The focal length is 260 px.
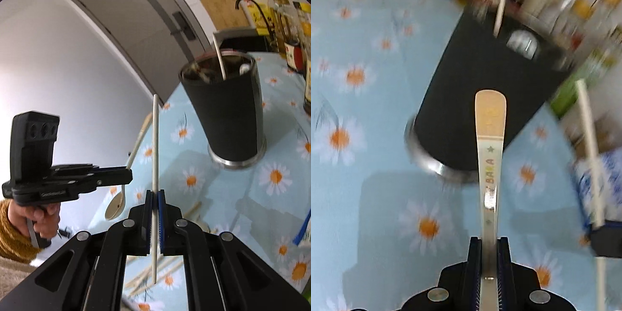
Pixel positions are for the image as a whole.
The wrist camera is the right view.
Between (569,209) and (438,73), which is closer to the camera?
(438,73)

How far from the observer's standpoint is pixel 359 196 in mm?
230

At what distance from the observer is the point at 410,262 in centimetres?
21.3

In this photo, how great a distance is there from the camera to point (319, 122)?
0.848 feet

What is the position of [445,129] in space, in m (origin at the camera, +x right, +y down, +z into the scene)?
(-0.020, -0.024, 0.244)

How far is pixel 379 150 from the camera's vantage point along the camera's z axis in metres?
0.270

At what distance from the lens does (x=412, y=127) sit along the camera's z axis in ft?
0.966

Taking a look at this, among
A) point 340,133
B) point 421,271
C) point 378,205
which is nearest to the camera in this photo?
point 421,271

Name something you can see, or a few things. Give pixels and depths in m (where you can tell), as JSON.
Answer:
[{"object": "black utensil cup", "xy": [489, 84]}, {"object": "metal spoon", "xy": [491, 143], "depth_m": 0.130}]

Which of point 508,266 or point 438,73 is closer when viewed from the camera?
point 508,266

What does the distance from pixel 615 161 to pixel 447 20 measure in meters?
0.451

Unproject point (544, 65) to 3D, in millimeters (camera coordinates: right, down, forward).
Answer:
(55, -66, 177)

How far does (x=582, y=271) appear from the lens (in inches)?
10.85

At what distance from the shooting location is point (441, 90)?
0.227 m

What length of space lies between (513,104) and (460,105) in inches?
1.71

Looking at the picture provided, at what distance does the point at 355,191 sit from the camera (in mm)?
232

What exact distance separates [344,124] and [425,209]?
0.133 meters

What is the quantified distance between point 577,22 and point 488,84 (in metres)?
0.271
